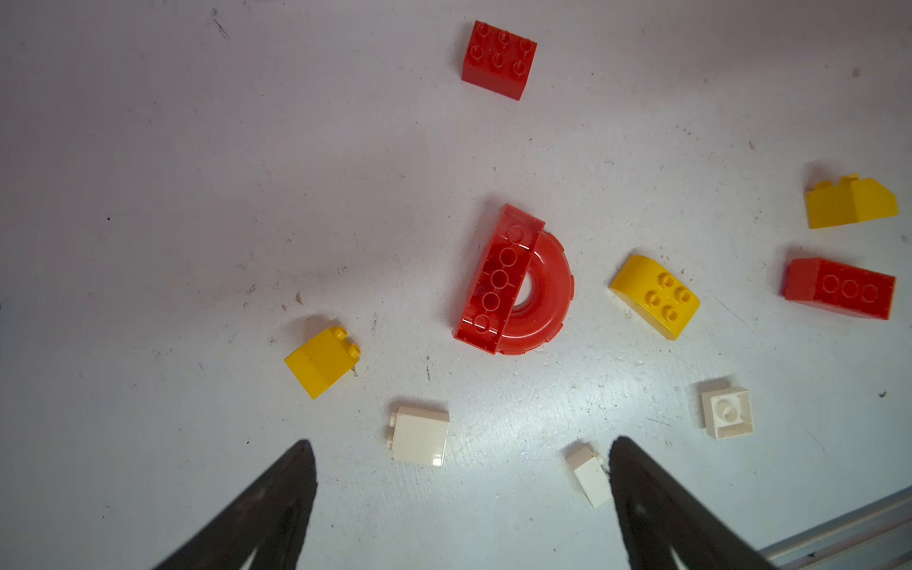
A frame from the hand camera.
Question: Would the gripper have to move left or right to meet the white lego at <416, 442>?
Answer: Left

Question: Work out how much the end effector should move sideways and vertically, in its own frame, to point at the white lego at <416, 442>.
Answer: Left by 2.9 cm and down by 11.1 cm

